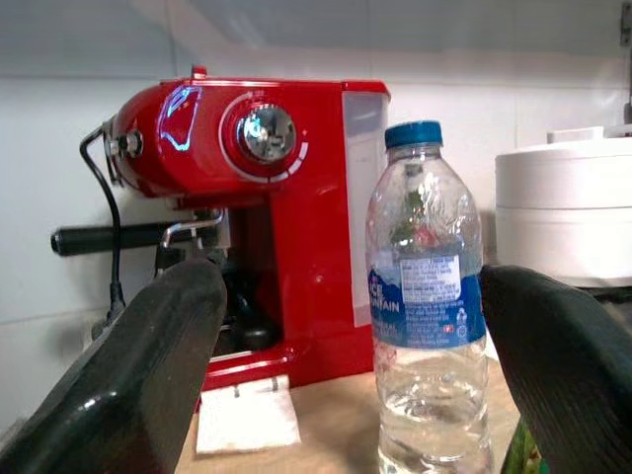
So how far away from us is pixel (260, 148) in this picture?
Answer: Roughly 332 millimeters
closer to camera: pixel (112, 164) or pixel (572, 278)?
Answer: Pixel (112, 164)
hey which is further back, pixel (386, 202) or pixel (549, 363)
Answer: Pixel (386, 202)
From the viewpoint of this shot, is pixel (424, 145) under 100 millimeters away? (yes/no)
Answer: No
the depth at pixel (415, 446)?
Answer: Roughly 211 millimeters
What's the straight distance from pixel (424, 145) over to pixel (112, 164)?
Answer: Roughly 294 millimeters
